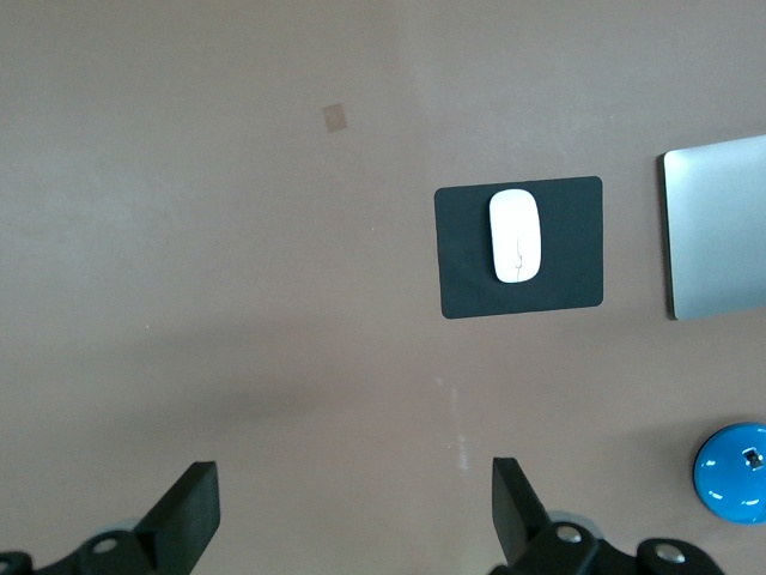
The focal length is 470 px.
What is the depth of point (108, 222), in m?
0.56
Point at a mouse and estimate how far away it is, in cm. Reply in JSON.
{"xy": [516, 234], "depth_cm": 56.3}
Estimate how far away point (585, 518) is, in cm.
64.1
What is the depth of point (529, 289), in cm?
58.4
